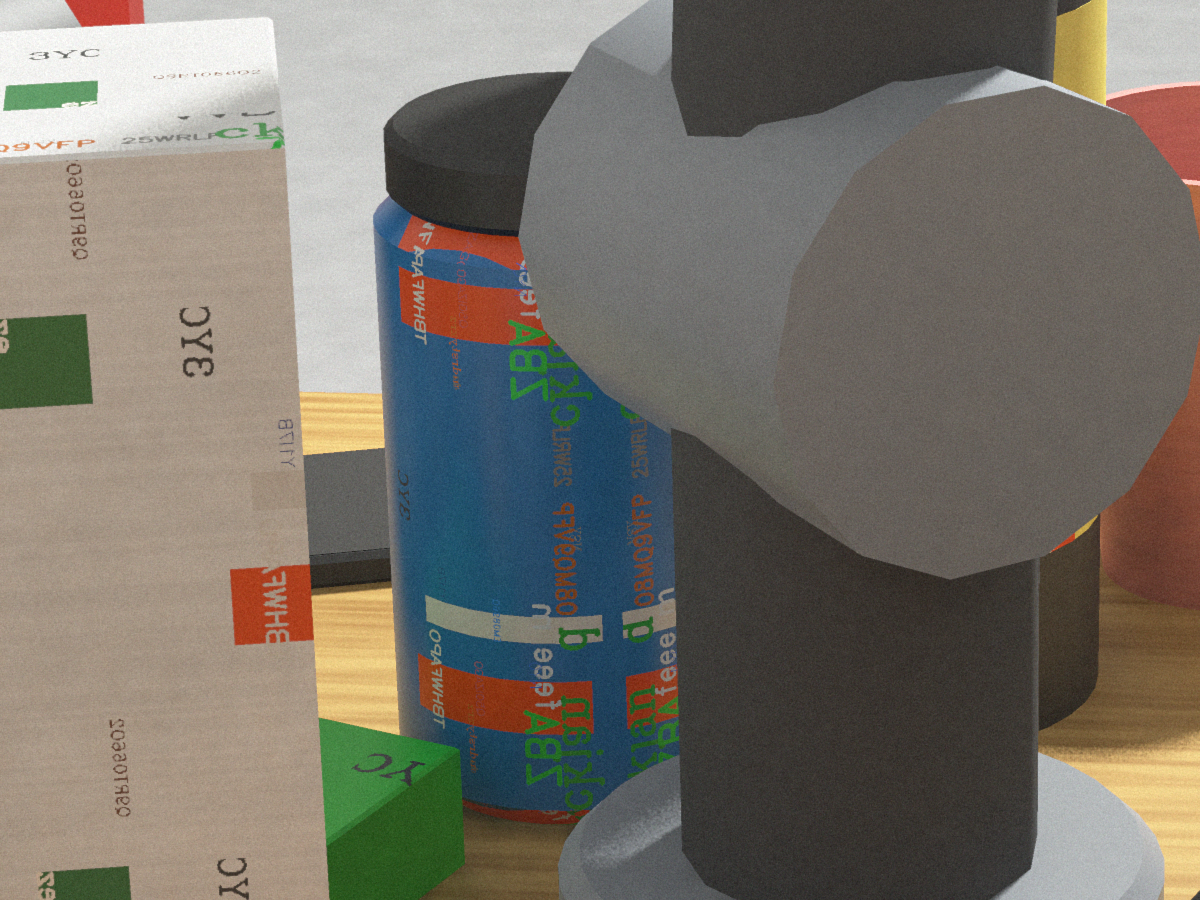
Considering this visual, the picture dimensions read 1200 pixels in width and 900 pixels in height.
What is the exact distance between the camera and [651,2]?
0.76 meters

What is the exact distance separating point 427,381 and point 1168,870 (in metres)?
0.17

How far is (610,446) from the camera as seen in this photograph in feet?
2.77

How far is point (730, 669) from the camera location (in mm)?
751

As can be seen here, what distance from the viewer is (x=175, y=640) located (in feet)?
2.10

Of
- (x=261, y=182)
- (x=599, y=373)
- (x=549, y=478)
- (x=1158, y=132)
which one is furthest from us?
(x=1158, y=132)

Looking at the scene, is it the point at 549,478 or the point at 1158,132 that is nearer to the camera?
the point at 549,478

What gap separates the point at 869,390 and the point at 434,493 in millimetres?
174

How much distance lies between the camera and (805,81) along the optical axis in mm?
706

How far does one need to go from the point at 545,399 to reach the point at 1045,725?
14.6 centimetres

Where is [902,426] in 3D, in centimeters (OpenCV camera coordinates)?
(4.9, -0.4, 70.6)

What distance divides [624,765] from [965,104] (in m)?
0.22

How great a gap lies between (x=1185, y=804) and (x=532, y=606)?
0.14 m

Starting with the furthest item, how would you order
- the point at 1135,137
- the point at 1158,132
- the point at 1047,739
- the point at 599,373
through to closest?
the point at 1158,132 → the point at 1047,739 → the point at 599,373 → the point at 1135,137

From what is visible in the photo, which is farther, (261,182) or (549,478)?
(549,478)

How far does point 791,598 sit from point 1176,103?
29.3 centimetres

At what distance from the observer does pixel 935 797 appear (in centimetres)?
75.1

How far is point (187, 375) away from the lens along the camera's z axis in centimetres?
62.6

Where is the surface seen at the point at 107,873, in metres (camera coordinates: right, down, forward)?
(-0.074, 0.064, 0.653)

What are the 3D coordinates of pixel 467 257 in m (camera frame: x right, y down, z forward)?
(-0.026, -0.037, 0.833)

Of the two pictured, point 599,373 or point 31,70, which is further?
point 599,373

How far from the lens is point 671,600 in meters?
0.86

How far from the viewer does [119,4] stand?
2846mm
